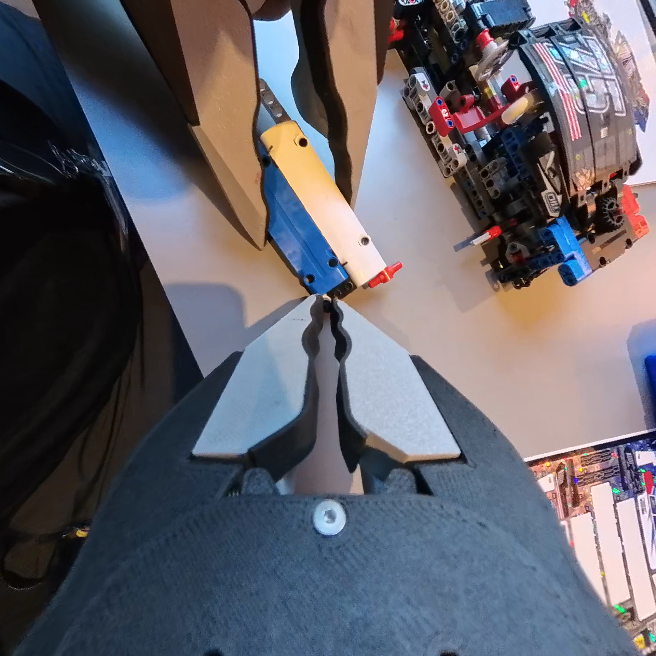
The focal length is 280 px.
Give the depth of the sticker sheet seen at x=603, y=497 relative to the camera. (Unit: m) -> 0.213 m
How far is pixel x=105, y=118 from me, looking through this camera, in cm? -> 14.8 cm
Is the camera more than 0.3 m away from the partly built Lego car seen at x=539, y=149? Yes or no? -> No
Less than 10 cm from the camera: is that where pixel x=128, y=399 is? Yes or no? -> No
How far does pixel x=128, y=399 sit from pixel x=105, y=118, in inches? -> 7.1 in
